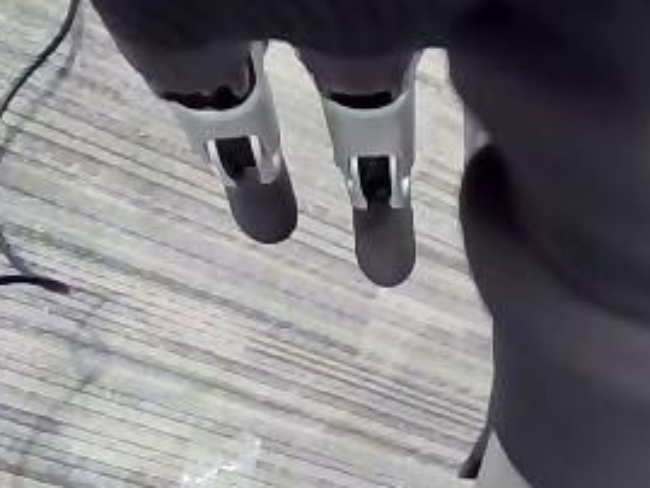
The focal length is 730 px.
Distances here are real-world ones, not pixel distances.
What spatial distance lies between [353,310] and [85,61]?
304 mm

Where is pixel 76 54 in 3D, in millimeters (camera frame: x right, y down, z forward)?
(-200, -152, 697)

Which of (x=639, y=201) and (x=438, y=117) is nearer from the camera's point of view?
(x=639, y=201)

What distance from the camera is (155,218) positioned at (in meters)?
0.66

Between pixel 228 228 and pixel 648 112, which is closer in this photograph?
pixel 648 112

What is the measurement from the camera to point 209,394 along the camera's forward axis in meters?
0.62

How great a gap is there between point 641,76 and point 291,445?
599 millimetres

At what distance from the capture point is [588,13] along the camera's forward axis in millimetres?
53

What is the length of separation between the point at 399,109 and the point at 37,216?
543 mm

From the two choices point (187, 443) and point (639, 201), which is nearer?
point (639, 201)

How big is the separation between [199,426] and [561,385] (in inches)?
22.62

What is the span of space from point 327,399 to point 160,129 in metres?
0.27

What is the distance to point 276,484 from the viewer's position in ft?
2.00

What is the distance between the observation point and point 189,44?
0.11 meters

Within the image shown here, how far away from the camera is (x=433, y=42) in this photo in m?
0.09

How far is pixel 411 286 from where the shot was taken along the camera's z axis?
67.3 centimetres

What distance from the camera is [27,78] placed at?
27.04 inches

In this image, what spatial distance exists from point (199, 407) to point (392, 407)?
16.3cm

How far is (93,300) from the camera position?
637 millimetres

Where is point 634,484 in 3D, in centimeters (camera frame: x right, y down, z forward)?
(3.8, 2.9, 8.2)

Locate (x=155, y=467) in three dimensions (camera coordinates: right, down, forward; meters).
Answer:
(-0.135, 0.183, 0.604)
